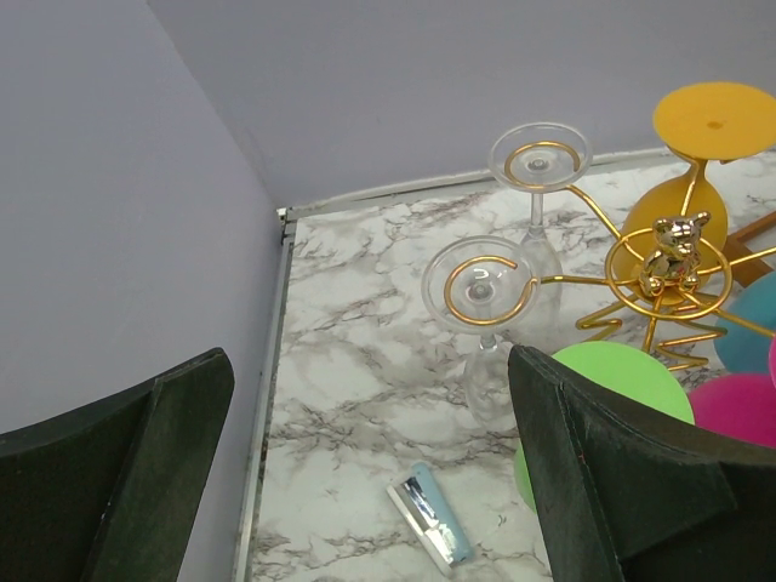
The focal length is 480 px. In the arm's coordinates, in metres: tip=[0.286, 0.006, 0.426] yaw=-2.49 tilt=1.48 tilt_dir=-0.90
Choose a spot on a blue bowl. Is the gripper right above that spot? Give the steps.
Blue bowl: at (742, 351)
Going straight down, the gripper lands at: (462, 535)
Offset right in the picture ≈ 0.229 m
Offset up in the picture ≈ 0.092 m
Picture right, in the arm's axes = (cos(yaw), sin(yaw)) = (cos(-2.49), sin(-2.49)) = (-0.795, -0.606)
Picture up, in the arm's axes = (-sin(yaw), cos(yaw)) = (0.606, -0.795)
Move = offset right × picture right + offset up × picture up = 0.229 × (-0.795, -0.606) + 0.092 × (0.606, -0.795) = (-0.126, -0.212) m
New position = tip + move = (0.286, 0.006) + (-0.126, -0.212) = (0.160, -0.206) m
Length of the move = √((-0.126)² + (-0.212)²) = 0.247 m
Lined up (within 0.02 m)? 0.247 ≥ 0.02, so no
